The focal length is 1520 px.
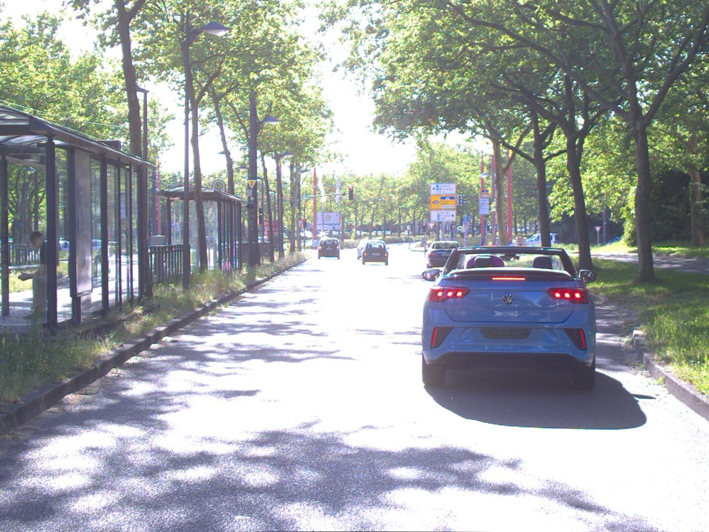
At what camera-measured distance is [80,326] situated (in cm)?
1812

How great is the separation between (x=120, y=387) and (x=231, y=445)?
4.46 m

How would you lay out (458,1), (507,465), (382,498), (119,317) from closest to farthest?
(382,498)
(507,465)
(119,317)
(458,1)

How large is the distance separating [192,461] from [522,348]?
503 cm

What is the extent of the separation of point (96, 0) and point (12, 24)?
95.5 feet

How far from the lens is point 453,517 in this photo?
838 centimetres

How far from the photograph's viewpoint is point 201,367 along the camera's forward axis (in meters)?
17.5

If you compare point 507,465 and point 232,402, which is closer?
point 507,465

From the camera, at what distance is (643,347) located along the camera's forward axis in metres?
21.2

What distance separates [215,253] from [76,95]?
39.5 meters

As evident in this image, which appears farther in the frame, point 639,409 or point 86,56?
point 86,56

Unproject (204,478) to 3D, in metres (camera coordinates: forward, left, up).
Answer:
(9.65, 0.96, -1.34)

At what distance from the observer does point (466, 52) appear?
143 ft

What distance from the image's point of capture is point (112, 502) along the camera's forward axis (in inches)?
344

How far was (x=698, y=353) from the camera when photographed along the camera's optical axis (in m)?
16.8

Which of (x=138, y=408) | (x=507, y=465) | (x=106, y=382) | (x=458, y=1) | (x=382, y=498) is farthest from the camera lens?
(x=458, y=1)

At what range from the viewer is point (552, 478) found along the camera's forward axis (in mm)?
9938

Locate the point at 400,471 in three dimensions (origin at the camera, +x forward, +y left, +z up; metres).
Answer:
(9.93, -0.30, -1.33)

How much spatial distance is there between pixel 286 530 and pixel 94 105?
72916mm

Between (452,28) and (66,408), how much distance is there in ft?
109

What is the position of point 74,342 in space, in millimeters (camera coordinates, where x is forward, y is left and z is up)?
(16461, 3043, -821)

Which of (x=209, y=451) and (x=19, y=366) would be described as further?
(x=19, y=366)

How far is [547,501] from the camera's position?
8.99 m
